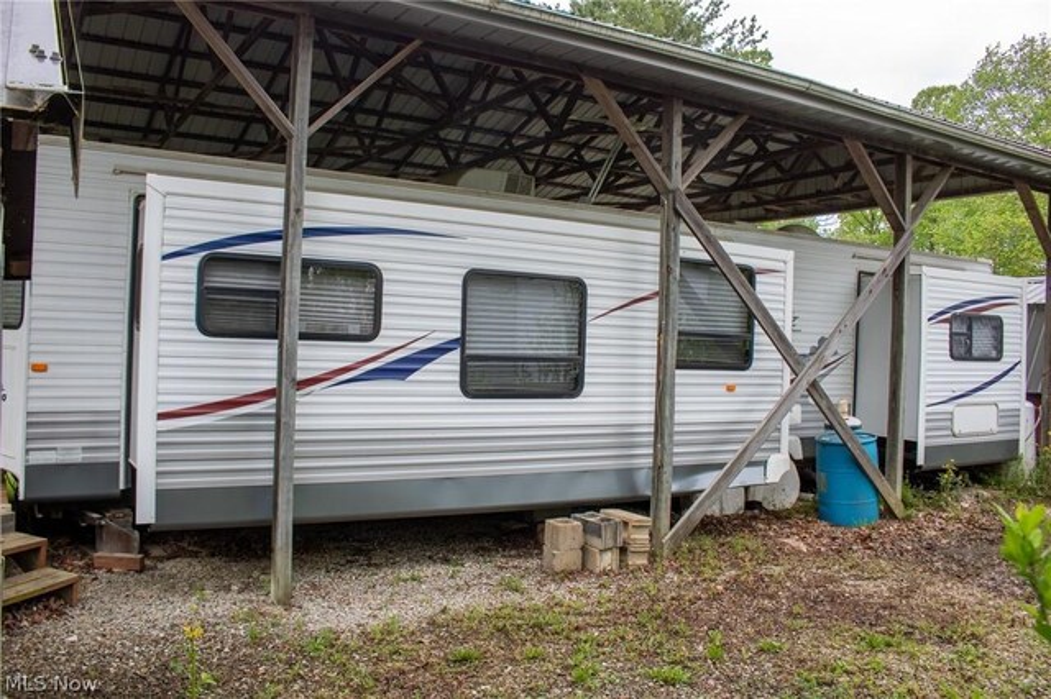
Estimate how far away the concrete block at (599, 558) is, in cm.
573.0
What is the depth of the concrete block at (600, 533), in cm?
574.2
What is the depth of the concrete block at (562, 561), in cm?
570.3
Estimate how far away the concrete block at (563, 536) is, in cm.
571.9
